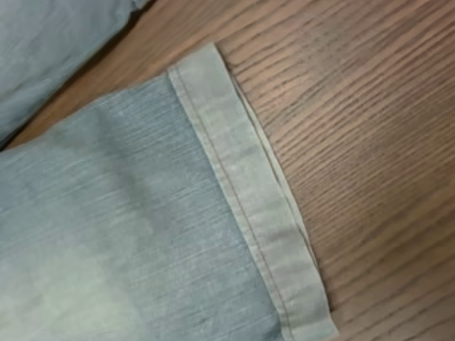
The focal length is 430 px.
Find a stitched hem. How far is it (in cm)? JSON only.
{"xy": [218, 109], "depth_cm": 28.2}
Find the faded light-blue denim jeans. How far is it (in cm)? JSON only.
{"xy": [90, 257], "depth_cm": 32.1}
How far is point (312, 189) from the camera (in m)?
0.273
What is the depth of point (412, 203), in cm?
25.8
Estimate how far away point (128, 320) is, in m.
0.319
